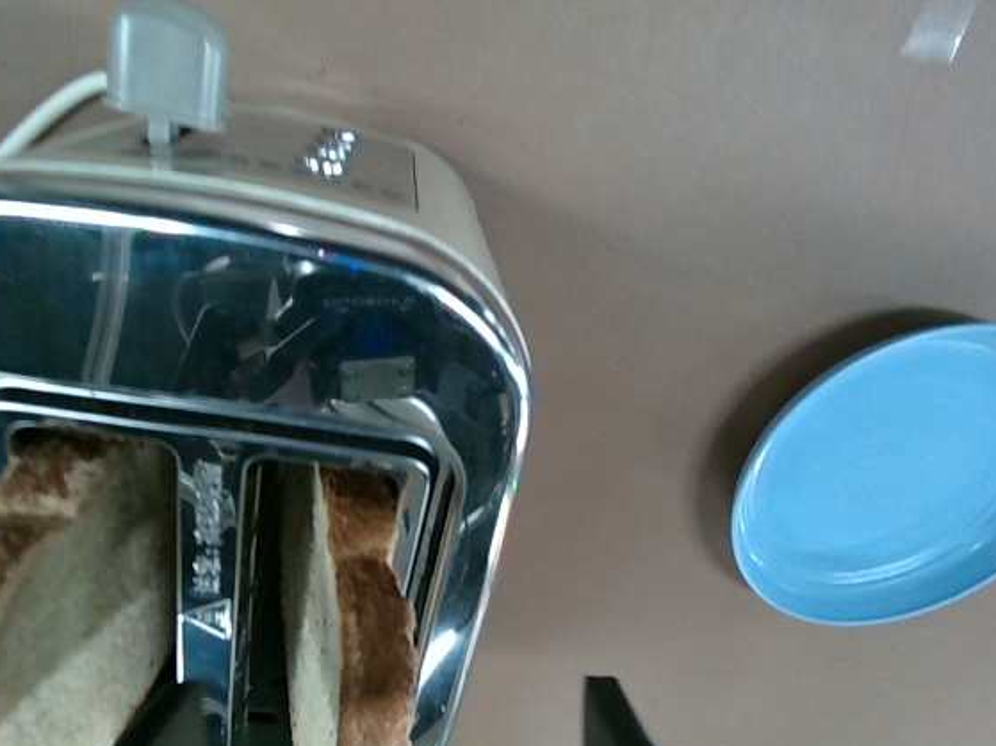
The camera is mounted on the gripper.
Compared with the jaws, the toaster at (x=266, y=294) is off to the left.
To face the slice at (x=350, y=622) head-on, the hand should translate 9 millimeters left and 24 millimeters up.
In the photo, the blue plate at (x=868, y=515) is found to the right of the gripper.
The blue plate at (x=868, y=515) sits 405 millimeters from the camera.
Looking through the camera, the toaster at (x=266, y=294) is about 138 millimeters away.
